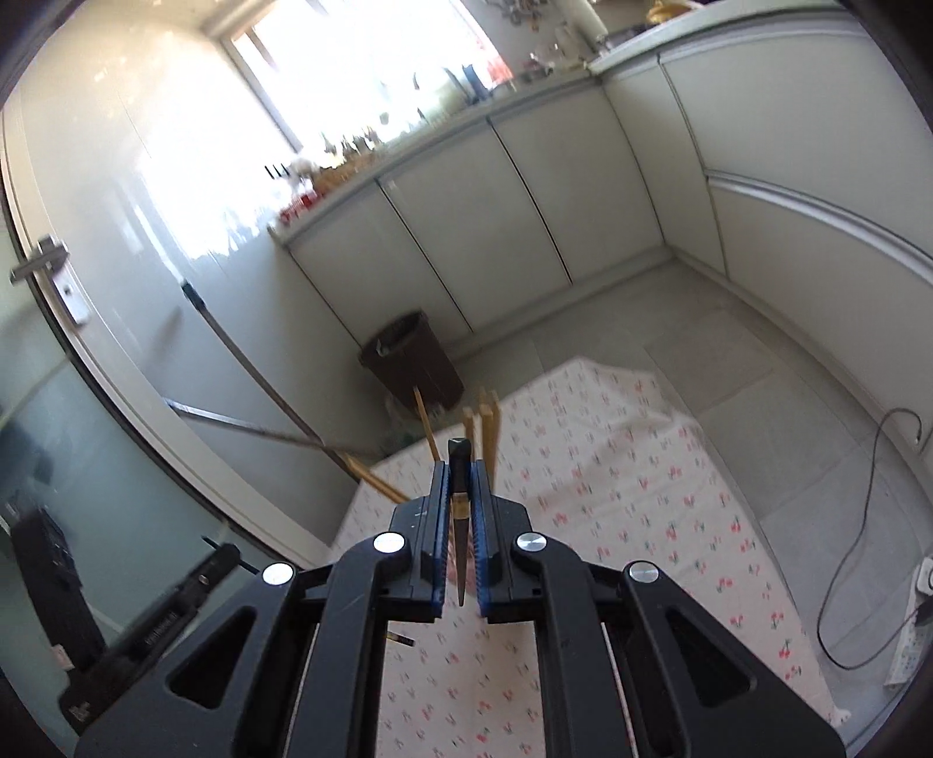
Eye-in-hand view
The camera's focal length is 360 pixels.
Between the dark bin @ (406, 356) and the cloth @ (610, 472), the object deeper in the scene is the dark bin.
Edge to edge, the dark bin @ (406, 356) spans 21.6 cm.
